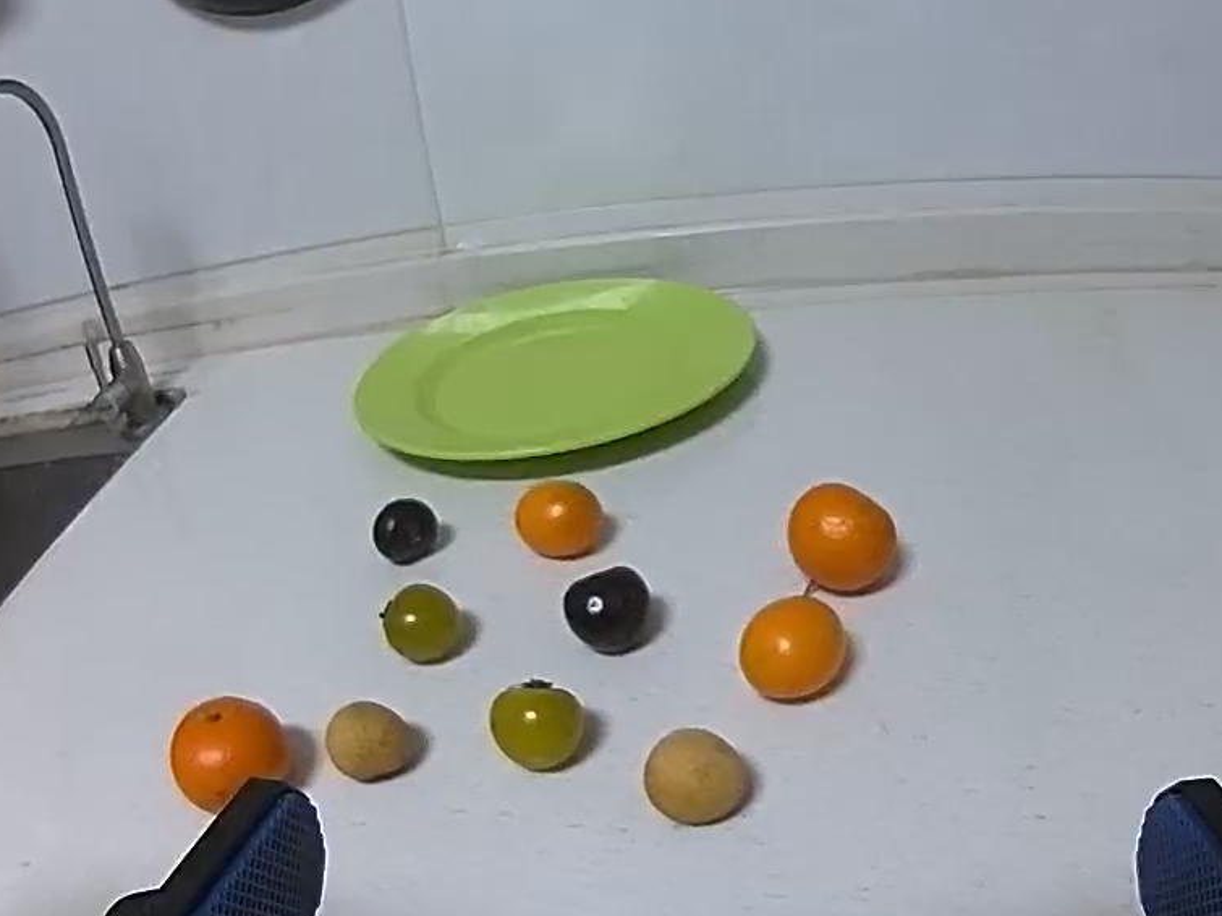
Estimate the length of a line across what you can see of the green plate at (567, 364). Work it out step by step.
Real span ≈ 22.0 cm
Opposite edges: (355, 409), (753, 329)
Apparent span = √((753 - 355)² + (409 - 329)²) = 406 px
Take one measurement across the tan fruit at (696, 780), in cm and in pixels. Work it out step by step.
Real span ≈ 2.9 cm
Opposite edges: (658, 742), (730, 814)
Apparent span = √((730 - 658)² + (814 - 742)²) = 102 px
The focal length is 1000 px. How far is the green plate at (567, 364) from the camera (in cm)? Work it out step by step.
Distance from the camera = focal length · real span / apparent span = 1000 · 22.0 / 406 = 54.2 cm
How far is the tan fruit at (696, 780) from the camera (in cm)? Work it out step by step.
Distance from the camera = focal length · real span / apparent span = 1000 · 2.9 / 102 = 28.4 cm
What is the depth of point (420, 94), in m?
0.588
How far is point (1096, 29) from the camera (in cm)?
55.6
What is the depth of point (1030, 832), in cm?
26.7
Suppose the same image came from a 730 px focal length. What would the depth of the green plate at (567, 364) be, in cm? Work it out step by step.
Distance from the camera = focal length · real span / apparent span = 730 · 22.0 / 406 = 39.6 cm
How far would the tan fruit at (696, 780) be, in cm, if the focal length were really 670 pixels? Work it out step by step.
Distance from the camera = focal length · real span / apparent span = 670 · 2.9 / 102 = 19.0 cm
